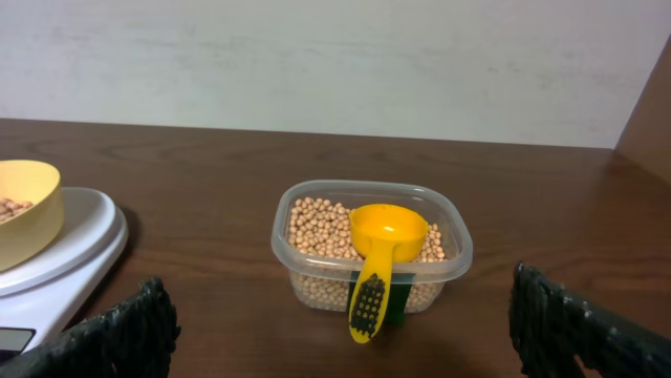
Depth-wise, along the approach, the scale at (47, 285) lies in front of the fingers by five inches.
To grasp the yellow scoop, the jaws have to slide right.
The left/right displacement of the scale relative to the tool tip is nine inches to the left.
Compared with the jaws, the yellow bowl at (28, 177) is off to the left.
